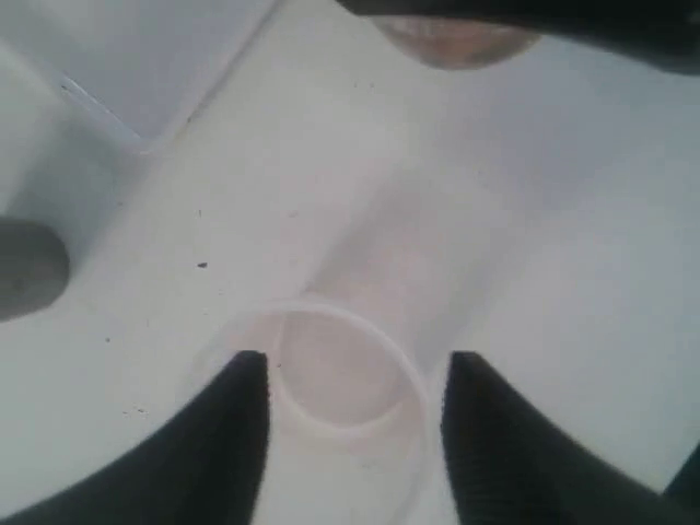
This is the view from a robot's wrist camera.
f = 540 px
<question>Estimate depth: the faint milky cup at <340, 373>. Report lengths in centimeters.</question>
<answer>33 cm</answer>
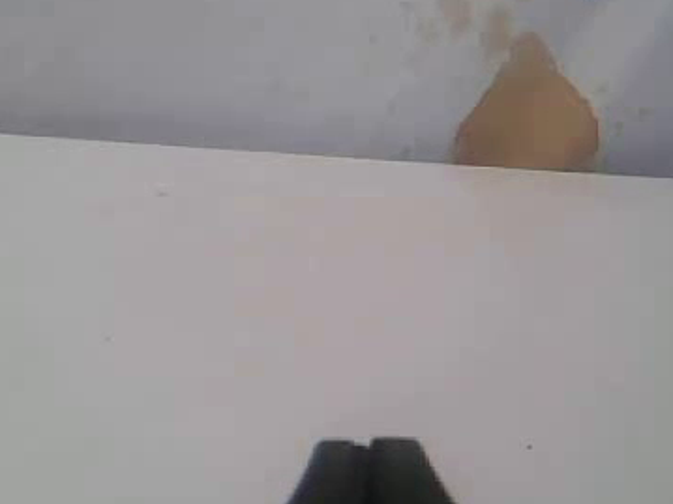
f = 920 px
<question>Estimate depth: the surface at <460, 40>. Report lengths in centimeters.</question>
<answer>69 cm</answer>
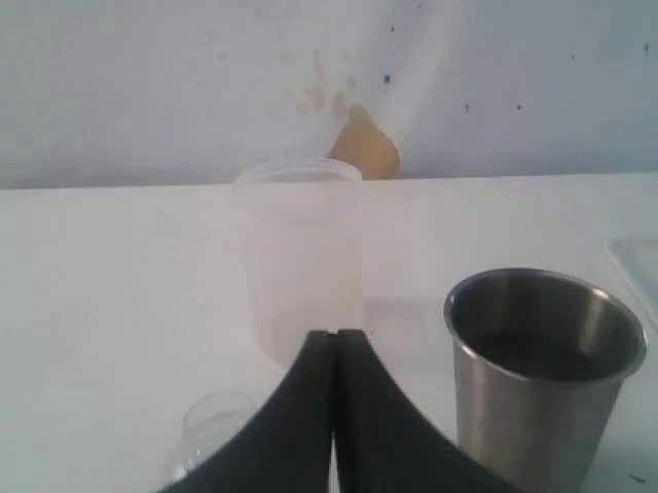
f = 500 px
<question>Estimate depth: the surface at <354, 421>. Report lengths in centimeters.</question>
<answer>8 cm</answer>
